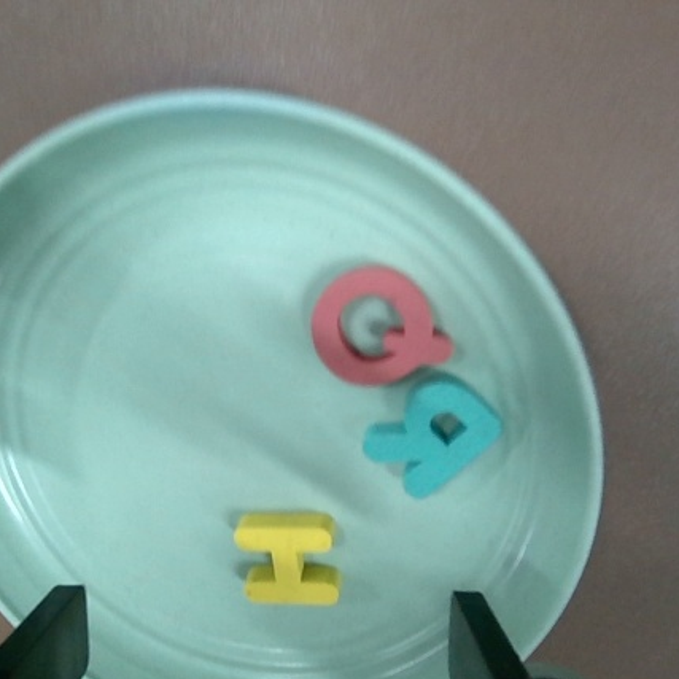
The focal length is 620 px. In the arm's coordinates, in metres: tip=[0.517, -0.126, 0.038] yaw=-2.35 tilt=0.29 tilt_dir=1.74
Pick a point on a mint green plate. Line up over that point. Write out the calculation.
Mint green plate: pixel (124, 390)
Going straight down, the gripper lands at: (293, 552)
Error right in the picture ≈ -0.055 m
Error up in the picture ≈ 0.050 m
Picture right, in the arm's axes = (cos(yaw), sin(yaw)) = (cos(-2.35), sin(-2.35)) = (-0.703, -0.711)
Picture up, in the arm's axes = (-sin(yaw), cos(yaw)) = (0.711, -0.703)
Move = error right * picture right + error up * picture up = -0.055 * (-0.703, -0.711) + 0.050 * (0.711, -0.703) = (0.074, 0.004) m
Target = tip + move = (0.517, -0.126) + (0.074, 0.004) = (0.591, -0.122) m
Distance to move = sqrt(0.074^2 + 0.004^2) = 0.074 m
Lined up before moving (within 0.02 m)? 0.074 >= 0.02, so no
